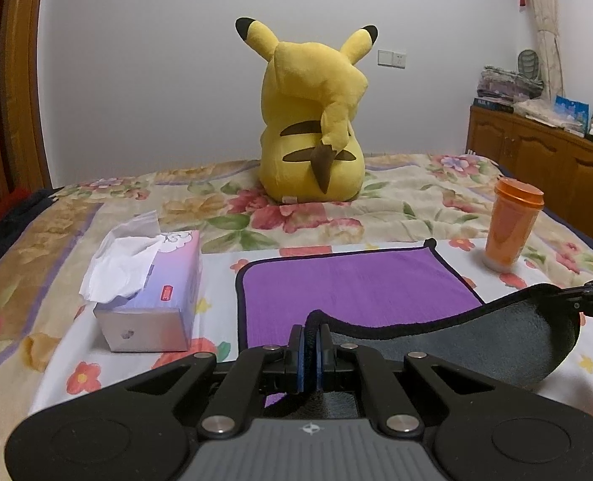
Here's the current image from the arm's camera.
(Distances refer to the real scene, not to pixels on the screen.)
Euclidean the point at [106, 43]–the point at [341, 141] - 57 inches.
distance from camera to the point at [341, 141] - 23 inches.
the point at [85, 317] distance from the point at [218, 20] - 59 inches.
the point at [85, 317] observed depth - 12 inches.
